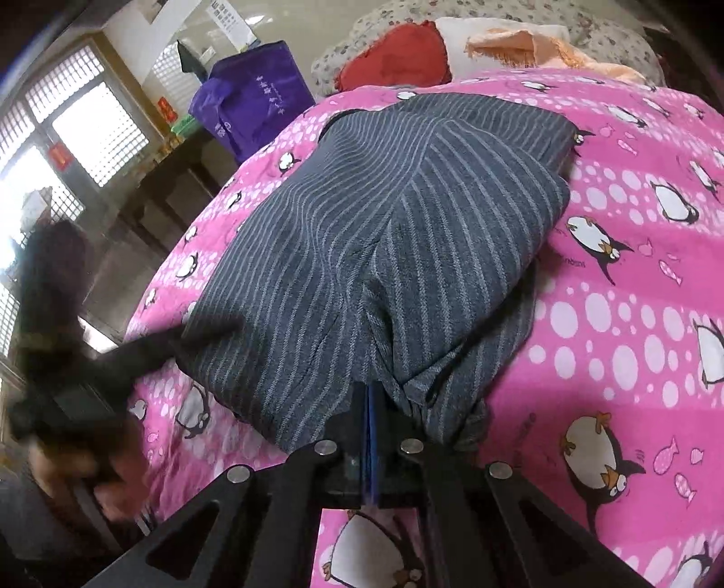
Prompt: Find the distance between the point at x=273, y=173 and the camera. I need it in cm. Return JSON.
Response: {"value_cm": 38.7}

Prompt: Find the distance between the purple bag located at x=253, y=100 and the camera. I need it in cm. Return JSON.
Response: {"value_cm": 52.5}

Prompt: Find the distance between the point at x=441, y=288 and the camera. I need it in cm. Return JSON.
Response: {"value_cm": 11.4}

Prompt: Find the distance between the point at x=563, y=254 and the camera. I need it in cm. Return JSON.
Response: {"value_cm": 13.9}

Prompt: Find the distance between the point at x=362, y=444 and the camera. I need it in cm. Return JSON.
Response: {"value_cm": 8.3}

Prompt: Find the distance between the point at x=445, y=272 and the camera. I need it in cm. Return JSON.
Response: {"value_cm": 11.4}

